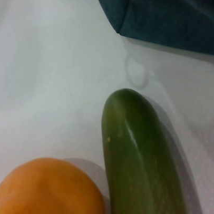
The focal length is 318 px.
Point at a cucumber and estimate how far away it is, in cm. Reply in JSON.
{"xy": [143, 156], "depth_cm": 19.1}
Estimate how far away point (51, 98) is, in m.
0.262
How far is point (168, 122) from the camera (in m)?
0.229
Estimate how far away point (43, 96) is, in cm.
26.5
